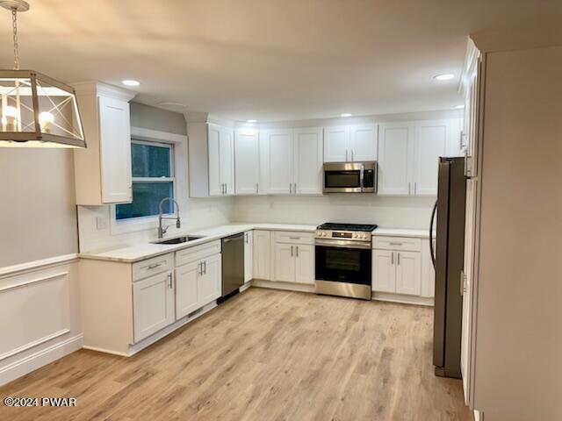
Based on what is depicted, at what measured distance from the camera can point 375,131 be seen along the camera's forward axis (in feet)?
16.4

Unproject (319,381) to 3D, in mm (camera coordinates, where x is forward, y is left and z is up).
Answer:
(2947, -302, -1349)

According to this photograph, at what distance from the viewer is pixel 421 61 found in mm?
2711

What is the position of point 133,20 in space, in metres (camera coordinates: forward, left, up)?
(1.97, 0.78, 1.01)

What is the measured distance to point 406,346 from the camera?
353cm

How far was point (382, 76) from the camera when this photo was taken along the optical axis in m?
3.11

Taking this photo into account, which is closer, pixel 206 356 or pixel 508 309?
pixel 508 309

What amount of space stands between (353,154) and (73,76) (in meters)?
3.42

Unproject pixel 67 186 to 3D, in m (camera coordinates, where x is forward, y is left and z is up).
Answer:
(3.35, 1.92, 0.22)

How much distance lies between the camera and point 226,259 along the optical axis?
473cm

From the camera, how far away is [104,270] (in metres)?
3.35

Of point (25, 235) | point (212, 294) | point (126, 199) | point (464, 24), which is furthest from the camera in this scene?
point (212, 294)

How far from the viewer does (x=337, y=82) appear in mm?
3289

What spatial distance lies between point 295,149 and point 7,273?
3728mm

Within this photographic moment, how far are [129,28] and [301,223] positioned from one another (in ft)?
13.2

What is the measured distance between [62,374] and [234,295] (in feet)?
7.72

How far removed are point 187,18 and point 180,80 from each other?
126 cm

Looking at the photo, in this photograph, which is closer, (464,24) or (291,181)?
(464,24)

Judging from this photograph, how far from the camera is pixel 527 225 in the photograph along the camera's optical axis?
6.99ft

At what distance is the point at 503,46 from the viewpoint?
6.88 feet

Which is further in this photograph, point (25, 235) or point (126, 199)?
point (126, 199)

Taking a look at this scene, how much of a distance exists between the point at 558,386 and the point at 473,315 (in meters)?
0.56

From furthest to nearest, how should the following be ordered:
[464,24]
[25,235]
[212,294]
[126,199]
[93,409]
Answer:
[212,294]
[126,199]
[25,235]
[93,409]
[464,24]
